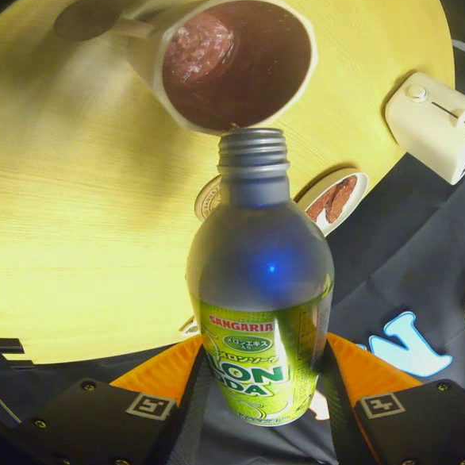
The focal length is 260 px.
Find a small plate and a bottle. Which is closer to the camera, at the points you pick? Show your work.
Small plate: pixel (343, 174), depth ≈ 43.9 cm
Bottle: pixel (258, 263), depth ≈ 8.6 cm
Comparison: 8.6 < 43.9
Answer: bottle
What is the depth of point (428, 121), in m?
0.308
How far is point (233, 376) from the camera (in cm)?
10.6
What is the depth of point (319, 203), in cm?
46.6
